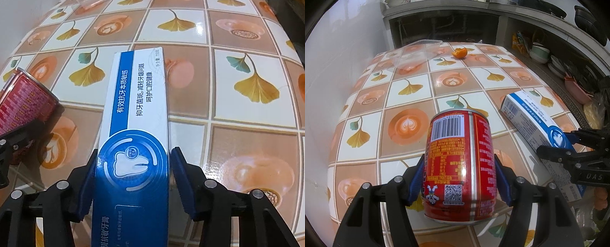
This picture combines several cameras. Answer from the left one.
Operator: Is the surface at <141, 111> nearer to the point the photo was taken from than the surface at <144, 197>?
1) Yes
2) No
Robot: 2
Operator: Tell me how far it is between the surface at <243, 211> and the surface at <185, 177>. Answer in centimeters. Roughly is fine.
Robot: 4 centimeters
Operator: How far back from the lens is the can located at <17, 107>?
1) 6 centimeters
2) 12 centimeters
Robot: 2
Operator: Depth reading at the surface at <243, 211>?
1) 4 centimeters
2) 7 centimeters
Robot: 2
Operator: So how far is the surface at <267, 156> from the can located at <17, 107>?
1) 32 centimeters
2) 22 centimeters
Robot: 2
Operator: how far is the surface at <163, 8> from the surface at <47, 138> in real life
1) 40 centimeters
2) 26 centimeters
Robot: 2
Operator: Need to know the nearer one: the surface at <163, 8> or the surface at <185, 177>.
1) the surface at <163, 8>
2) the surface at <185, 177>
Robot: 2
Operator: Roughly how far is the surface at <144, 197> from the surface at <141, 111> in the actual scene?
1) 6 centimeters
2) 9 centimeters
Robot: 1
